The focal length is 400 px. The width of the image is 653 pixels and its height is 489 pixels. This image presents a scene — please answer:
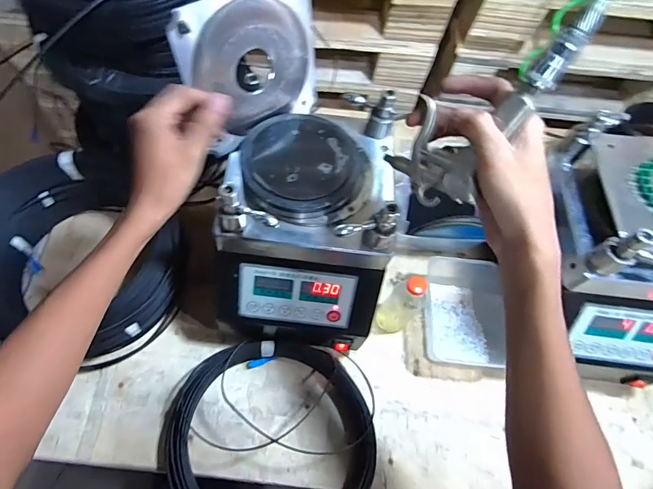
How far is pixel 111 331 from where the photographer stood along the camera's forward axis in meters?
0.518

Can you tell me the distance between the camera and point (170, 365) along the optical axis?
599 millimetres

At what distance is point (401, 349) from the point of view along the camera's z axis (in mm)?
669

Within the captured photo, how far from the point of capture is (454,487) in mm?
583

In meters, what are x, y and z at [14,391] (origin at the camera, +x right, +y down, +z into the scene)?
(-0.253, 0.119, 0.289)

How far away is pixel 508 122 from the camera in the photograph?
1.091 feet

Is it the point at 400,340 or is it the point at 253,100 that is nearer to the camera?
the point at 253,100

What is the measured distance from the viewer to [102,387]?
567mm

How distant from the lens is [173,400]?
1.876 feet

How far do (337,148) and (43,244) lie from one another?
0.567 m

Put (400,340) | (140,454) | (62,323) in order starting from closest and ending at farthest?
(62,323) → (140,454) → (400,340)

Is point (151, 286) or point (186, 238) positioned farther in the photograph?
point (186, 238)

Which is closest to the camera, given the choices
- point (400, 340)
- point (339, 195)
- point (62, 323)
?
point (62, 323)

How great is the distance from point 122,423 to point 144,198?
15.16 inches

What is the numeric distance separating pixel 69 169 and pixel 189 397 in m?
0.411

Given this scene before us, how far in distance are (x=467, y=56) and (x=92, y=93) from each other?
75.7 centimetres

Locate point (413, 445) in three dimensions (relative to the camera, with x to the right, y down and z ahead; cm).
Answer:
(12.6, 30.2, 60.2)

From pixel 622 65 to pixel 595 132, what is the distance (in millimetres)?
550

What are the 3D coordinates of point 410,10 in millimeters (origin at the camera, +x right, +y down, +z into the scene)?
(164, -474, 847)

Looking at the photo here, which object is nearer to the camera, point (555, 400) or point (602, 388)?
point (555, 400)

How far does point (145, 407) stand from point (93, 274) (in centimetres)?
31.7

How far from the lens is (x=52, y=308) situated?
321 mm

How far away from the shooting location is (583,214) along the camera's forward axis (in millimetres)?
544
